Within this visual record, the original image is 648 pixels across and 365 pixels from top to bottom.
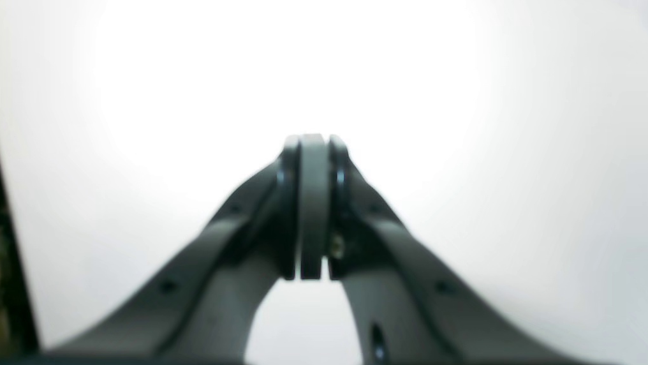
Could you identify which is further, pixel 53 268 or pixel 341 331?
pixel 53 268

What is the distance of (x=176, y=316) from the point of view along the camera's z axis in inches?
2.18

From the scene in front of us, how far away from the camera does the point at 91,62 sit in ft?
1.099

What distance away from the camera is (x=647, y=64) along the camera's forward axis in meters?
0.179

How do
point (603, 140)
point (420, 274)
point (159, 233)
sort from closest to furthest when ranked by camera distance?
1. point (420, 274)
2. point (603, 140)
3. point (159, 233)

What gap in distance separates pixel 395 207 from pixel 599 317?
11.7 centimetres

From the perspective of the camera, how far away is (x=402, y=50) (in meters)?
0.224

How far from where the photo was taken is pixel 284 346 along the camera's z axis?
24.9 centimetres

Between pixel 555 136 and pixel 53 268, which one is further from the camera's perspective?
pixel 53 268

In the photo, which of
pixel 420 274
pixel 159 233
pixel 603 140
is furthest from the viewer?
pixel 159 233

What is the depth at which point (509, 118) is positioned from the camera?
0.202 metres

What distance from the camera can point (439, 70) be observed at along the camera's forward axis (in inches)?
8.49

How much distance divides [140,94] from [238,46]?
110mm

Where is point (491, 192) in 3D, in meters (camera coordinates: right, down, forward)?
(0.096, 0.006, 0.204)

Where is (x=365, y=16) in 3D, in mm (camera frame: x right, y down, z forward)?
(28, -112, 233)

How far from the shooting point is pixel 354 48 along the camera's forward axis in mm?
236

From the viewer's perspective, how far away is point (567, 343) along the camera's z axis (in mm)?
188

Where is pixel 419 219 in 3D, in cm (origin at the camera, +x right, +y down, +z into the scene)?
(5.9, 2.3, 21.8)

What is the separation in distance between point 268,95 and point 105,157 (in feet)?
0.603

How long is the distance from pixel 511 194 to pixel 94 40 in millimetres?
392

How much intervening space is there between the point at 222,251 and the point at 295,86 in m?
0.199

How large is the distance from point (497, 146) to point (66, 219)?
15.31 inches
